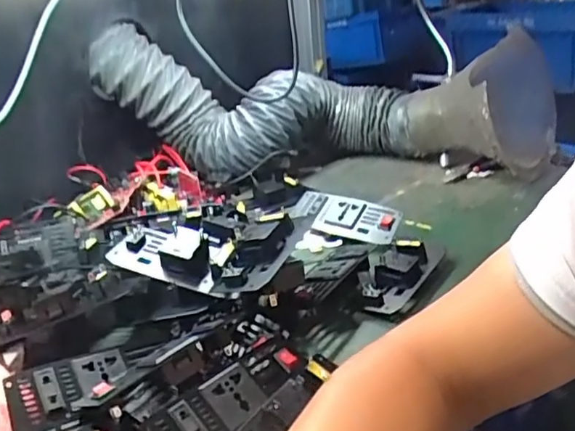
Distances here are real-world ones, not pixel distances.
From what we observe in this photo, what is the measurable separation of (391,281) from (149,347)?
0.24 m

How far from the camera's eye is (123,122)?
881 mm

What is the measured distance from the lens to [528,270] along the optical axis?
0.32m

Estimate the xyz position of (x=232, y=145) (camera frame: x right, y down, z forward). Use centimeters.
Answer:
(-7.8, -10.0, 82.2)

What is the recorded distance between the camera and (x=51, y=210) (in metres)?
0.74

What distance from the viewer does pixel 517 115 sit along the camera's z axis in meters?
0.81

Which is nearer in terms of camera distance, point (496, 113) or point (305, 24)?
point (496, 113)

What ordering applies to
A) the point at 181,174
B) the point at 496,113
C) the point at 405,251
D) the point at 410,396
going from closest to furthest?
1. the point at 410,396
2. the point at 405,251
3. the point at 496,113
4. the point at 181,174

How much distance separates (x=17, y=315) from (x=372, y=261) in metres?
0.35

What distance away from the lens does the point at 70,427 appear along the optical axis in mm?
425

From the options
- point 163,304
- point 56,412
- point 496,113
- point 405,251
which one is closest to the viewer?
point 56,412

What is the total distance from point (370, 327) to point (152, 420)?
0.738 feet

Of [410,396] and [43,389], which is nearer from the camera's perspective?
[410,396]

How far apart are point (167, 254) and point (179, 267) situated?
0.058 feet

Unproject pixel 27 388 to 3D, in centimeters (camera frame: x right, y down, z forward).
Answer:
(-19.5, 13.0, 43.1)

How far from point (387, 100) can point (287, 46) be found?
1.098 feet

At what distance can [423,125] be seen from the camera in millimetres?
850

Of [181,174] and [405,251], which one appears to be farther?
[181,174]

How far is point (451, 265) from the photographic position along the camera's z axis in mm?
631

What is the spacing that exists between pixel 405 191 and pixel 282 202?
17.5 centimetres

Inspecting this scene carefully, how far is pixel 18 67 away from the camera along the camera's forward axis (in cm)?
76.3

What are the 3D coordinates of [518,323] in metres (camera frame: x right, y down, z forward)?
(0.136, 0.064, 0.339)

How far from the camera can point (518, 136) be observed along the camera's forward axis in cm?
81.4
